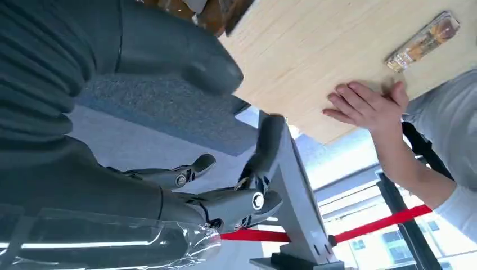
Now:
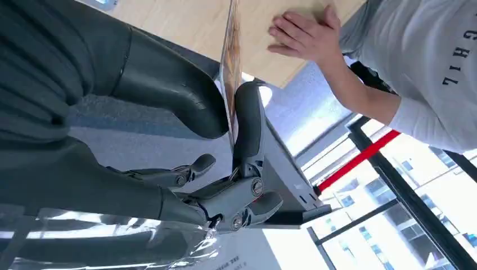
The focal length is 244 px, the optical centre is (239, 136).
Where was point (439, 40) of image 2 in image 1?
out of view
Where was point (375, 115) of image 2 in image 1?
[421, 194]
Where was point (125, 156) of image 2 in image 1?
[151, 152]
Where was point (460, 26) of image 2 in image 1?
out of view
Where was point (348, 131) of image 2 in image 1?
[378, 178]
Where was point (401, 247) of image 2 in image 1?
out of view
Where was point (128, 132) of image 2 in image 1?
[160, 131]
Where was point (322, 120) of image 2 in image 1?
[352, 160]
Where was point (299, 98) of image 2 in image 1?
hidden
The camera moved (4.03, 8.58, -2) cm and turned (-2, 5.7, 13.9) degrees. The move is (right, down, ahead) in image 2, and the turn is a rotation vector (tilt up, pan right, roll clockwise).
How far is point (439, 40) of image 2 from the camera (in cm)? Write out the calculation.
Same point in image 1: out of view, so can't triangulate
Depth ≈ 67.8 cm
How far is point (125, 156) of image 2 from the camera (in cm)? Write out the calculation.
Same point in image 1: (151, 152)
Lens distortion: small
Corrected for the turn = (151, 152) rotated by (2, -5.7, -13.9) degrees = (129, 168)
Disparity in y = 168 - 156 = 12 px
Pixels from centre = 168 - 136 = 32 px
Depth = (focal length × move down - pixels from centre × move ahead) / disparity = (244 × 8.58 - 32 × (-2)) / 12 = (2093.52 - (-64)) / 12 = 2157.52 / 12 = 179.8 cm
